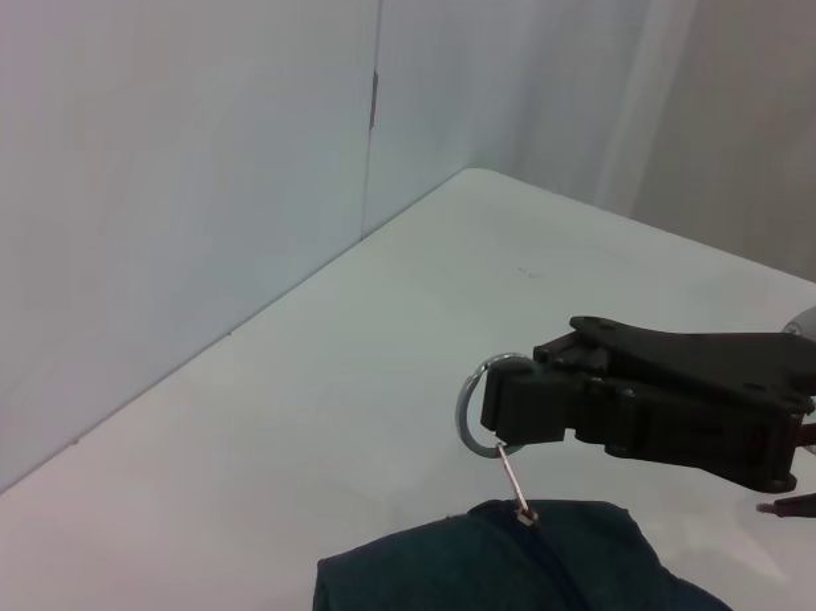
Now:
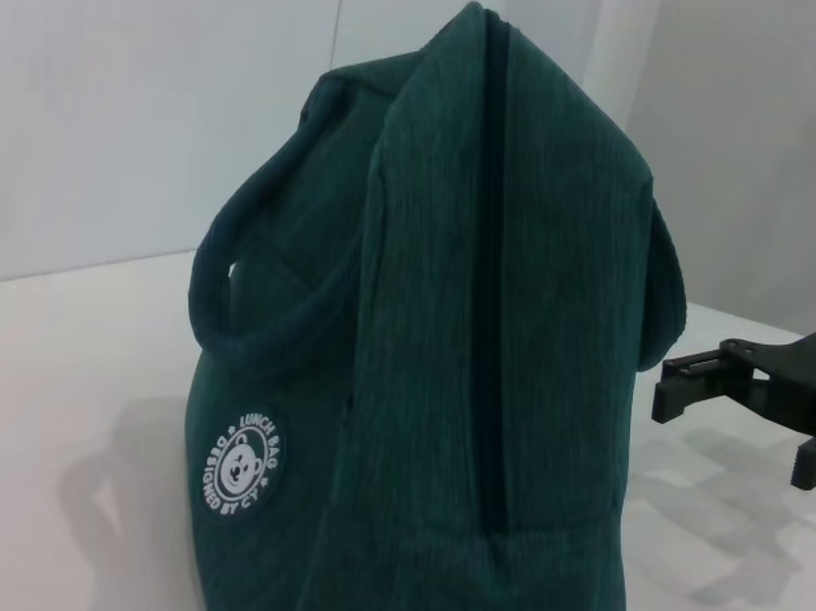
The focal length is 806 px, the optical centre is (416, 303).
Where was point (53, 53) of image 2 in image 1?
[0, 258]
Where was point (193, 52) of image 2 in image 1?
[184, 156]
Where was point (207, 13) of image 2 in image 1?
[196, 104]
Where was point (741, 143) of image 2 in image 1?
out of view
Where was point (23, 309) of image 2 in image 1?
[29, 593]
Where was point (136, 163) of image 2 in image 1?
[134, 308]
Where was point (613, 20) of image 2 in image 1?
out of view
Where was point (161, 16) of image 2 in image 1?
[135, 140]
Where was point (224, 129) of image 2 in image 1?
[237, 214]
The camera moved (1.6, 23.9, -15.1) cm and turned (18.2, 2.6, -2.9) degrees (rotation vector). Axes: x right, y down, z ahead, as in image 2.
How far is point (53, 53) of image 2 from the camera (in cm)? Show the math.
In image 1: (0, 258)
Lens distortion: small
Corrected for the turn = (0, 258) rotated by (-18.2, -2.6, 2.9) degrees = (-65, 497)
Parallax in y = 497 − 53 = 444 px
Pixels from centre = 497 − 303 = 194 px
Depth = (focal length × move down − pixels from centre × move ahead) / parallax = (806 × 23.9 − 194 × (-15.1)) / 444 = (19263.4 − (-2929.4)) / 444 = 22192.8 / 444 = 50.0 cm
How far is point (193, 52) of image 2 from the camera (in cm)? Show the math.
In image 1: (184, 156)
Lens distortion: small
Corrected for the turn = (184, 156) rotated by (-18.2, -2.6, 2.9) degrees = (147, 401)
Parallax in y = 401 − 52 = 349 px
Pixels from centre = 401 − 303 = 98 px
Depth = (focal length × move down − pixels from centre × move ahead) / parallax = (806 × 23.9 − 98 × (-15.1)) / 349 = (19263.4 − (-1479.8)) / 349 = 20743.2 / 349 = 59.4 cm
